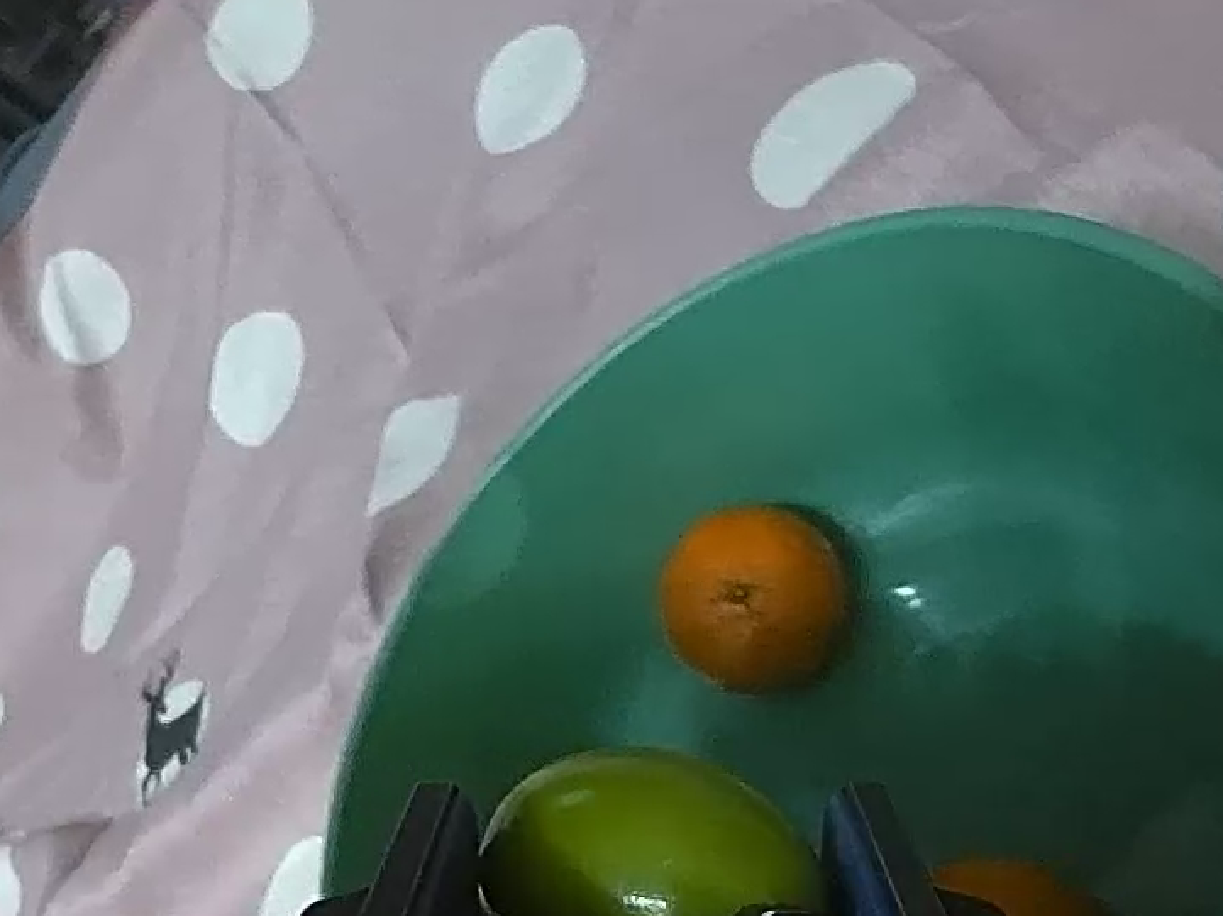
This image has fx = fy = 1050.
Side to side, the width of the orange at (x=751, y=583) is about 4.2 centimetres.
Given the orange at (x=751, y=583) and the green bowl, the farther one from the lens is the orange.
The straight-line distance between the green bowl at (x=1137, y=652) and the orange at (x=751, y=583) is 8.4 centimetres.
